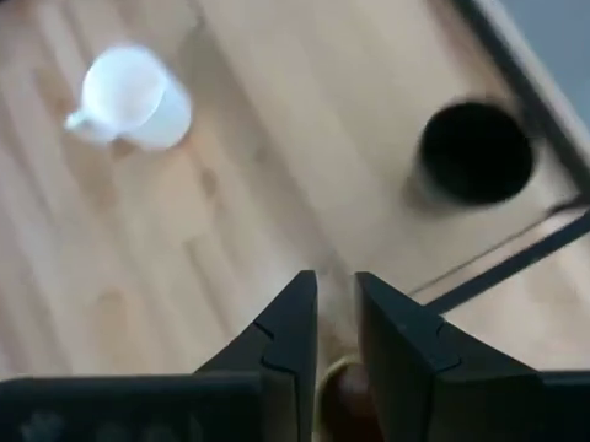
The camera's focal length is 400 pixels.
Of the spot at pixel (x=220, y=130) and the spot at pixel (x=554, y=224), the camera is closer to the spot at pixel (x=554, y=224).
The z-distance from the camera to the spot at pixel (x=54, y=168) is 50 centimetres.
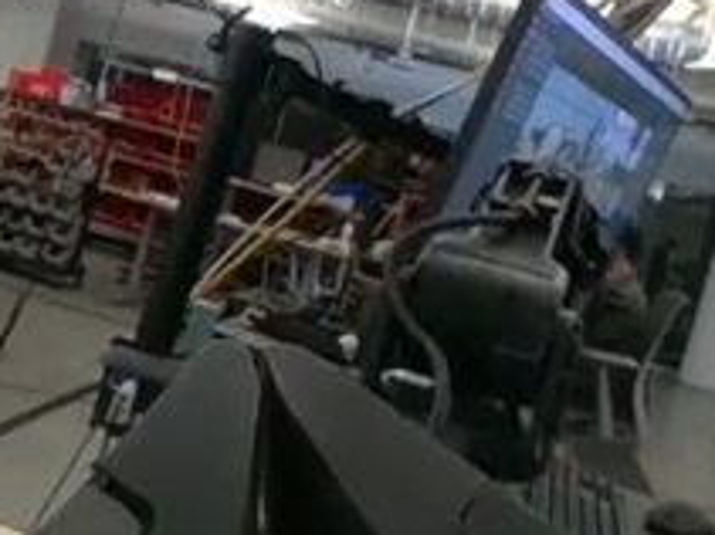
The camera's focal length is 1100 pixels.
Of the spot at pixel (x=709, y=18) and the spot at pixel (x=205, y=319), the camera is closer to the spot at pixel (x=205, y=319).
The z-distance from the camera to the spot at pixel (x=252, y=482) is 8 centimetres.
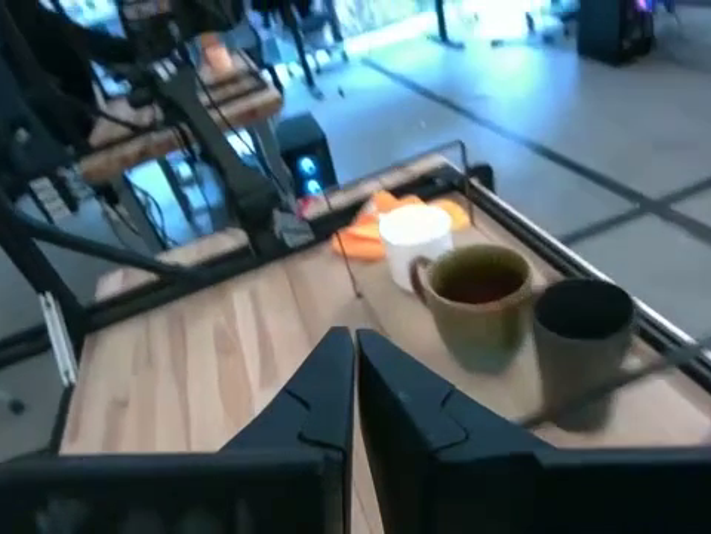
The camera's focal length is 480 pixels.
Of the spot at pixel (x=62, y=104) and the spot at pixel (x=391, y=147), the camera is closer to the spot at pixel (x=62, y=104).
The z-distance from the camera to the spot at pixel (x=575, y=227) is 211 centimetres.
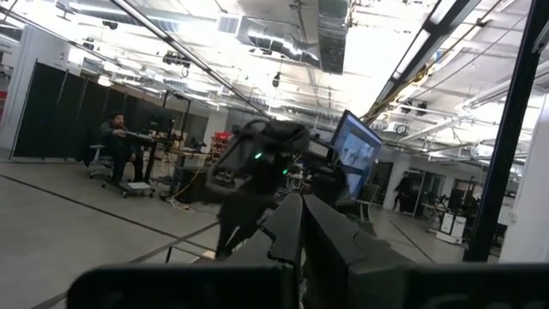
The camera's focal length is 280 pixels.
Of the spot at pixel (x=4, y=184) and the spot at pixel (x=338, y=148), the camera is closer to the spot at pixel (x=338, y=148).
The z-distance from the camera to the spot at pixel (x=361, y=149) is 131 centimetres.
